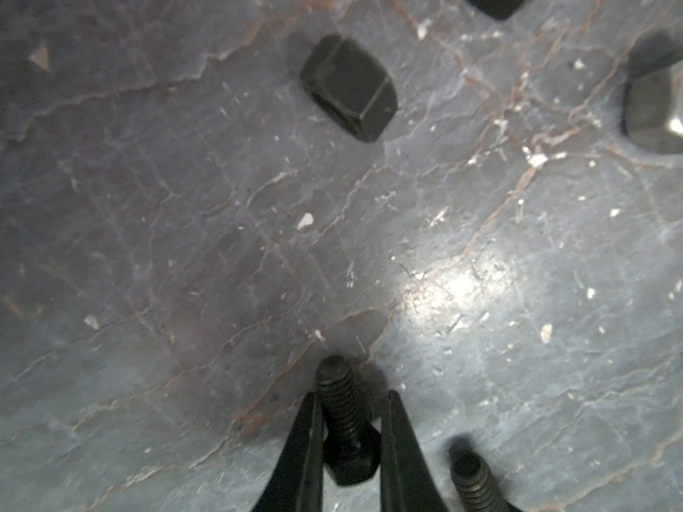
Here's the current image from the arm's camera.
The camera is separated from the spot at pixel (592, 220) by 8.9cm.
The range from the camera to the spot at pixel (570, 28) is 7.6cm.
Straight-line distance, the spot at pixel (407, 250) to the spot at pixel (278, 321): 4.6cm.
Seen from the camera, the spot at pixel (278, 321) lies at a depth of 9.2cm.
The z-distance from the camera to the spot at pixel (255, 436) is 10.2cm.
